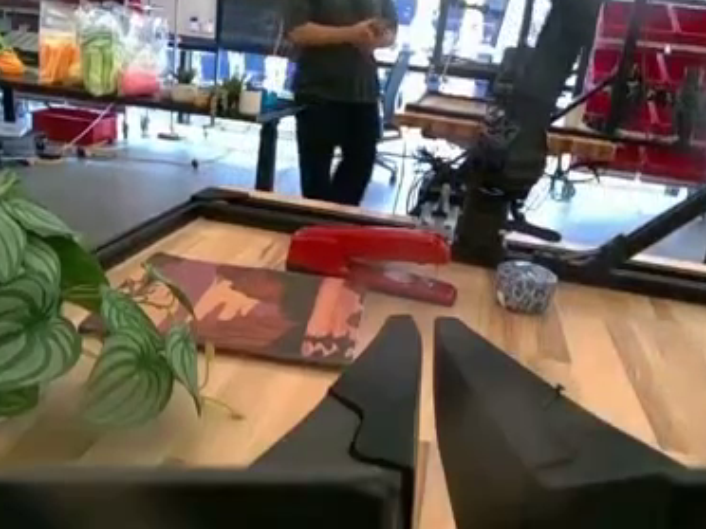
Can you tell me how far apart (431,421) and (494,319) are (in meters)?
0.221

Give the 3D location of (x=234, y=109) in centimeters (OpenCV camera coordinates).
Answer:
(-52.0, -68.5, 269.4)

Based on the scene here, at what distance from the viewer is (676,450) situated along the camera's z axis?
1.453ft

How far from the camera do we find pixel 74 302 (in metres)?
0.431

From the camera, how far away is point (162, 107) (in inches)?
107.64

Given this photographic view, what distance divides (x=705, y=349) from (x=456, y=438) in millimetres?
642

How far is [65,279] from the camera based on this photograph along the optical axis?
1.315 ft

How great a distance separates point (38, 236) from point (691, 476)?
0.397m

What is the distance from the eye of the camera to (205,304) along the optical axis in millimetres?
566

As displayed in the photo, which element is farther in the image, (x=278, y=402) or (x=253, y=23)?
(x=253, y=23)

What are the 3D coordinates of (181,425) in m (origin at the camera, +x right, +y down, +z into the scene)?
(-0.112, 0.105, 0.409)

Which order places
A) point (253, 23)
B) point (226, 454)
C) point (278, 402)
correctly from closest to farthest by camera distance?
point (226, 454), point (278, 402), point (253, 23)

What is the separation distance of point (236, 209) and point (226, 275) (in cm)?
24.6

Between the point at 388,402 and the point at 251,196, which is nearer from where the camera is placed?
the point at 388,402

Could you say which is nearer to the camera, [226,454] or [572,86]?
[226,454]

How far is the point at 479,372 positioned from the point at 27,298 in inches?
12.68

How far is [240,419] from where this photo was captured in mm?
424

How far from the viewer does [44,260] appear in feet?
1.180

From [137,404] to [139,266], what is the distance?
0.294 metres

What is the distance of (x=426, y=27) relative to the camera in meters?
4.059

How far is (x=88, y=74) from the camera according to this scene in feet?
8.687

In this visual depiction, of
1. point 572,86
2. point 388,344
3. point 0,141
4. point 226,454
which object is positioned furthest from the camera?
point 0,141

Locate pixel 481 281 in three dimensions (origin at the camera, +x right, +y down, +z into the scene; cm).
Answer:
(15.5, 2.0, 73.9)
